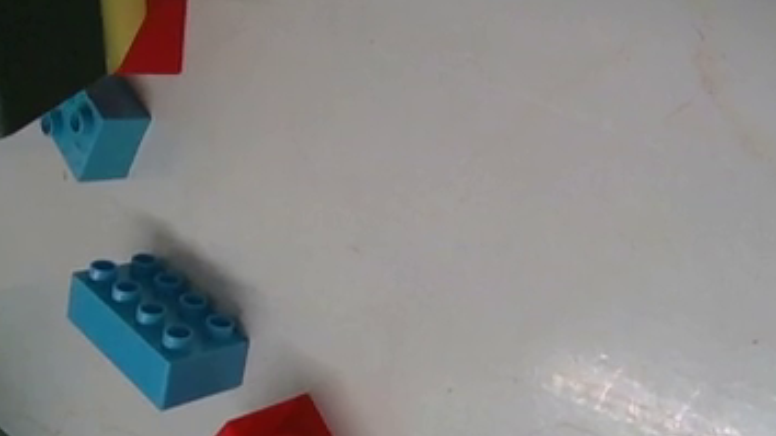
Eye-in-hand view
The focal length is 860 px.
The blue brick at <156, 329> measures 3.5 centimeters across.
